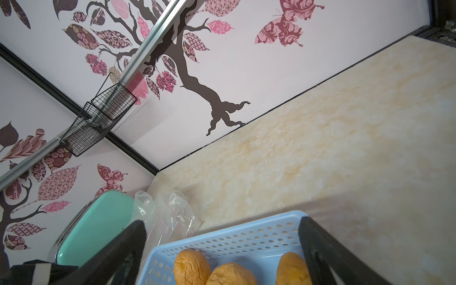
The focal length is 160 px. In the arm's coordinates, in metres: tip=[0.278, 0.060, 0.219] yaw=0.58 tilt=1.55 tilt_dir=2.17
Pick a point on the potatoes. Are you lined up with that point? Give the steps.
Potatoes: pixel (192, 266)
Going straight down, the gripper lands: below the image
Error right in the image ≈ -0.173 m
Error up in the image ≈ 0.081 m
Image right, in the arm's axes = (cos(yaw), sin(yaw)) = (cos(0.58), sin(0.58)) = (0.836, 0.548)
Image up, in the arm's axes = (-sin(yaw), cos(yaw)) = (-0.548, 0.836)
Move = error right × image right + error up × image up = -0.173 × (0.836, 0.548) + 0.081 × (-0.548, 0.836) = (-0.189, -0.027) m
Goal = tip + move = (0.278, 0.060) + (-0.189, -0.027) = (0.089, 0.033) m
Distance to move = √((-0.189)² + (-0.027)²) = 0.191 m
Lined up (within 0.02 m)? 0.191 ≥ 0.02, so no
